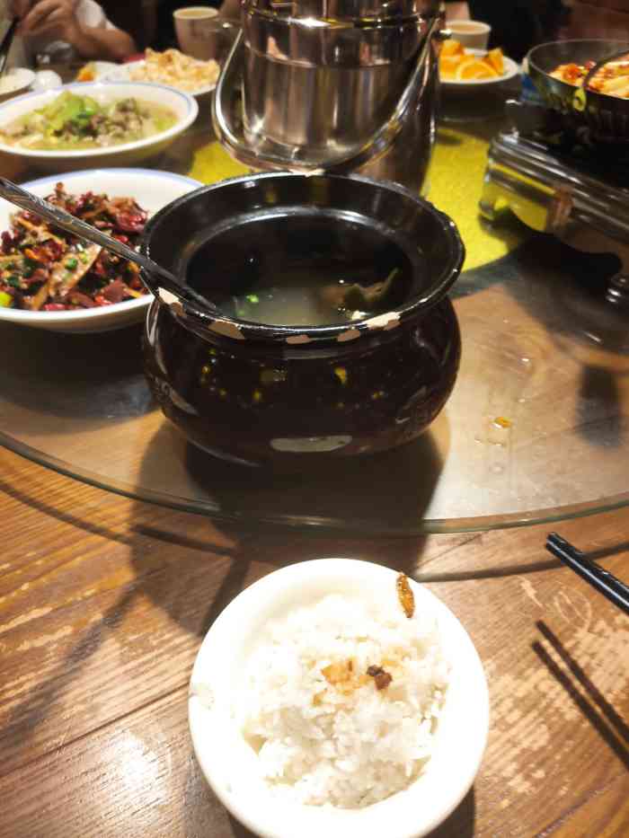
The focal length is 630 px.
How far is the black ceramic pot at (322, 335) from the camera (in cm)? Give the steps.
Edges: (144, 325), (459, 325)
Actual span ~ 18.6 cm
Span in pixels = 459 - 144 = 315 px
Depth = focal length * actual span / span in pixels = 630 * 18.6 / 315 = 37.2 cm
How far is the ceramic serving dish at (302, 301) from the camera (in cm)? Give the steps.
Edges: (144, 328), (459, 328)
Actual span ~ 18.7 cm
Span in pixels = 459 - 144 = 315 px
Depth = focal length * actual span / span in pixels = 630 * 18.7 / 315 = 37.4 cm
